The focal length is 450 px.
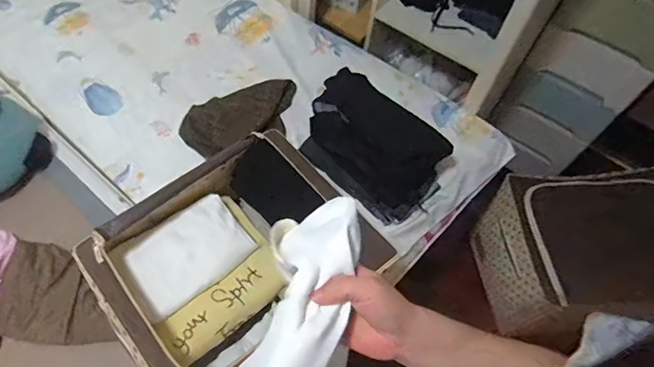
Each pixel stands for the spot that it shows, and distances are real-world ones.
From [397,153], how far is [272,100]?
38.9 centimetres

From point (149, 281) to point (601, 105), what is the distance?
1.396 meters

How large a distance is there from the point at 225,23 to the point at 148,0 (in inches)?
13.24

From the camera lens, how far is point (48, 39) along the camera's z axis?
1.438m

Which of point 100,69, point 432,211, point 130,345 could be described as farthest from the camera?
point 100,69

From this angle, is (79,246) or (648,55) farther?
(648,55)

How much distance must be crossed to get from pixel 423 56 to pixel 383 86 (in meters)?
0.476

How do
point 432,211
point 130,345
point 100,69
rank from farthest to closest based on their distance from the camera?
1. point 100,69
2. point 432,211
3. point 130,345

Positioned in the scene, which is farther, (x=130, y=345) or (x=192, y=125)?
(x=192, y=125)

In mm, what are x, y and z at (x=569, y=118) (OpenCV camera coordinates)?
(743, -197, 1515)

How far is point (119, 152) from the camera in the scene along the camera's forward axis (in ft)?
4.010

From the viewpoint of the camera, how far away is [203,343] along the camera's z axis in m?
0.828

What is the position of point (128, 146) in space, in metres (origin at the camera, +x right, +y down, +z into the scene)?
(-0.570, -0.108, 1.231)

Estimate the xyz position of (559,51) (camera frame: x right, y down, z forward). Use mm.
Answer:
(647, -369, 1382)

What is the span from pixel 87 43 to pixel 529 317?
1.616 meters

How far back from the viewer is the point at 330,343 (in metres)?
0.370

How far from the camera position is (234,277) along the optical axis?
907 millimetres

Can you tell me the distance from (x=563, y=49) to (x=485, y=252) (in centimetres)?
63.7

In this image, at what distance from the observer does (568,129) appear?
5.056 feet

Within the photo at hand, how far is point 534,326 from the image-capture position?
1350 millimetres

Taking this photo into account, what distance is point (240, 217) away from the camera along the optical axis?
1.008 meters

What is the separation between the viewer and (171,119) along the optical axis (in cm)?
127.8

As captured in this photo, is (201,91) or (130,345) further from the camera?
(201,91)
